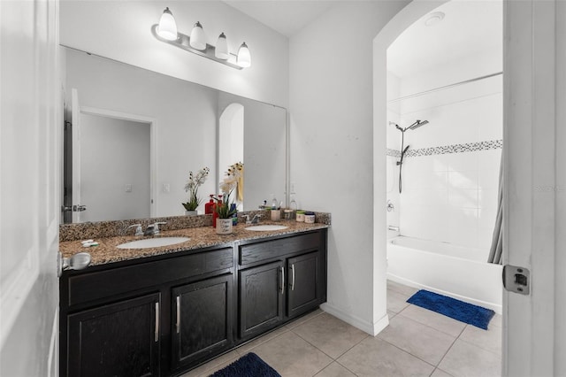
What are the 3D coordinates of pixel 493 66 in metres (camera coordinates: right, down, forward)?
(2.43, -1.40, 2.84)

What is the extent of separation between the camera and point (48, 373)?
1.69 ft

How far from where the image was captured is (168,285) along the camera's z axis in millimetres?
1401

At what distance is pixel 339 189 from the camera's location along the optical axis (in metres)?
2.23

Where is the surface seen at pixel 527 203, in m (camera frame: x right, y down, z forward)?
(0.52, 0.03, 0.52)

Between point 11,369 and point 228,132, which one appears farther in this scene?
point 228,132

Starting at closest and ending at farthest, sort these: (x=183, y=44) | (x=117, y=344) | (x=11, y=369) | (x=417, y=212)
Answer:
(x=11, y=369) → (x=117, y=344) → (x=183, y=44) → (x=417, y=212)

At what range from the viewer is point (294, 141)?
2.65 m

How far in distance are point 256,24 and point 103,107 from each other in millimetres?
1631

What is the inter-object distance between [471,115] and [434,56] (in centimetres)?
87

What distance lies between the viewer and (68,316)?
112 centimetres

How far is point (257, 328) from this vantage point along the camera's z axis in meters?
1.81

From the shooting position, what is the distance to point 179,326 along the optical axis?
144cm

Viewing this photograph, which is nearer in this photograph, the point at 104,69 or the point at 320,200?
the point at 104,69

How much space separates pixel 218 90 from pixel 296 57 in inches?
39.0

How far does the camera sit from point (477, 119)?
9.98ft

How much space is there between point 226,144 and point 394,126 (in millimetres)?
2608

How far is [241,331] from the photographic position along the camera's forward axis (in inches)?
67.5

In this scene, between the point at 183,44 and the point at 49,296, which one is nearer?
the point at 49,296

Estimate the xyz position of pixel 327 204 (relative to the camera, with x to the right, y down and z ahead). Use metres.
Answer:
(0.42, 0.16, 2.34)

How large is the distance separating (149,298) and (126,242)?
0.43 metres

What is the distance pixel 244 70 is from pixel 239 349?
2.35 metres

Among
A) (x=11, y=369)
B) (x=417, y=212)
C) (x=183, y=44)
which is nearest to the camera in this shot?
(x=11, y=369)
